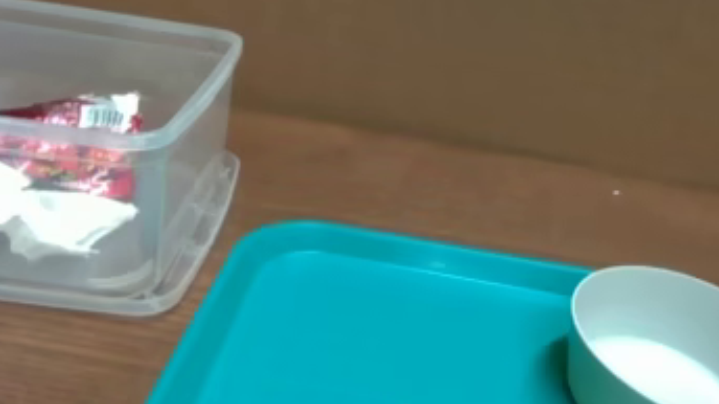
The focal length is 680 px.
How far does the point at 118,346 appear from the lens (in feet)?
1.13

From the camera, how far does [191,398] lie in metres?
0.31

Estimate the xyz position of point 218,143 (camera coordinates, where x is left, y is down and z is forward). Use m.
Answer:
(0.089, -0.037, 0.439)

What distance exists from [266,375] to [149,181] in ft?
0.36

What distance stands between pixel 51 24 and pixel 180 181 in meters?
0.17

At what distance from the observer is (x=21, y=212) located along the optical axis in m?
0.35

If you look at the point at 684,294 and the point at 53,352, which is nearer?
the point at 53,352

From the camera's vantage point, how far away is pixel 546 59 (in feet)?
1.85

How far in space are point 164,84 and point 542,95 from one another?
1.019 ft

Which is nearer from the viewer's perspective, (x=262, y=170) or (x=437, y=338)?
(x=437, y=338)

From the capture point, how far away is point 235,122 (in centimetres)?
59.5

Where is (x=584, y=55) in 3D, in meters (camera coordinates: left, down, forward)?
(-0.188, -0.122, 0.559)

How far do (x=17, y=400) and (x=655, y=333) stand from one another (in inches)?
12.93

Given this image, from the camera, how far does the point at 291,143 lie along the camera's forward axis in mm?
572

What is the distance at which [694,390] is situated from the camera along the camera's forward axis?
35.4 centimetres

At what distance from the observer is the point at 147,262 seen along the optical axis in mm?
367

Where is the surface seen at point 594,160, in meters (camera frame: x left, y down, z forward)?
(-0.212, -0.037, 0.601)

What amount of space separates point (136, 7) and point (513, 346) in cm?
42.8

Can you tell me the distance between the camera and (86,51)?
45.7 centimetres

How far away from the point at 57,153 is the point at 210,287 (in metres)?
0.10

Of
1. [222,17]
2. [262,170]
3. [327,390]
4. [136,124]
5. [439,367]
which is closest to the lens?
[327,390]

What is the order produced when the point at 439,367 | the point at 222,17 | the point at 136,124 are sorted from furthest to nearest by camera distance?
the point at 222,17, the point at 136,124, the point at 439,367
